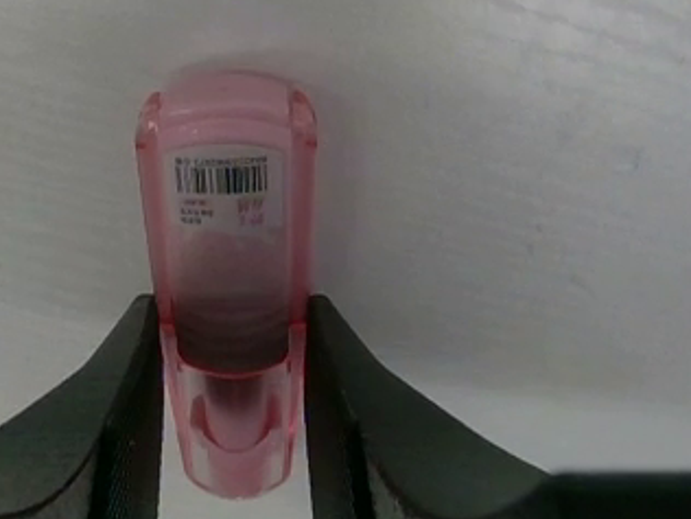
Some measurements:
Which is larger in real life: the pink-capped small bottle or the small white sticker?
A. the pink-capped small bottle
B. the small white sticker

A. the pink-capped small bottle

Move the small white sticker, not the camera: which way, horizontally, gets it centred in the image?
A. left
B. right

B. right

